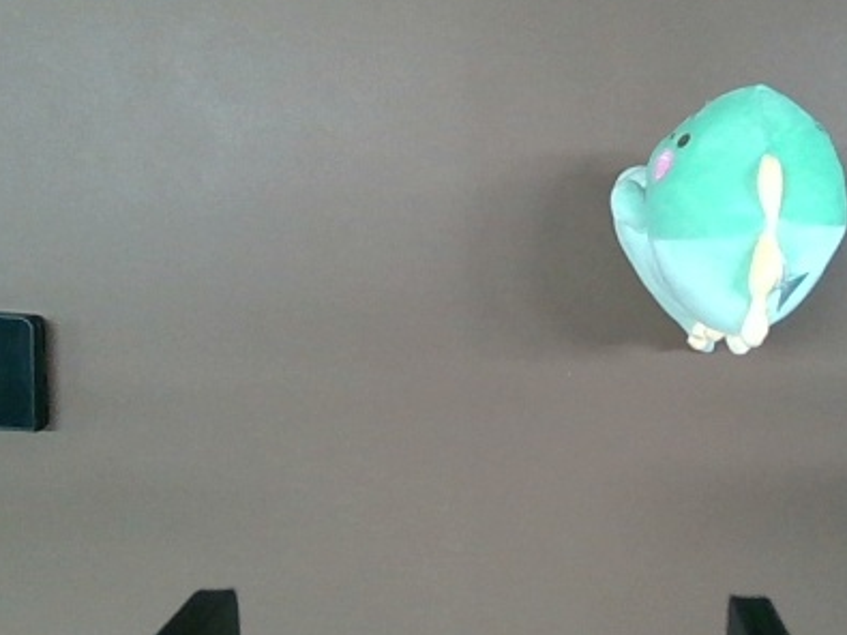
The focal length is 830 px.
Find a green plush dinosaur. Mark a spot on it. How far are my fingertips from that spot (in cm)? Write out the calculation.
Where the fingertips would meet: pixel (491, 616), depth ≈ 16.4 cm
Green plush dinosaur: pixel (734, 215), depth ≈ 40.3 cm
Forward = object depth − fingertip depth = 40.3 − 16.4 = 23.9 cm
Right of the fingertips ≈ 10.2 cm
Down from the fingertips ≈ -10.8 cm
Straight-line distance = √(forward² + right² + down²) = √(23.9² + 10.2² + (-10.8)²) = 28.1 cm
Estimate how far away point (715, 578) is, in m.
0.615
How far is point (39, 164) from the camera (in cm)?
58.4
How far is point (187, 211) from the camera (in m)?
0.587
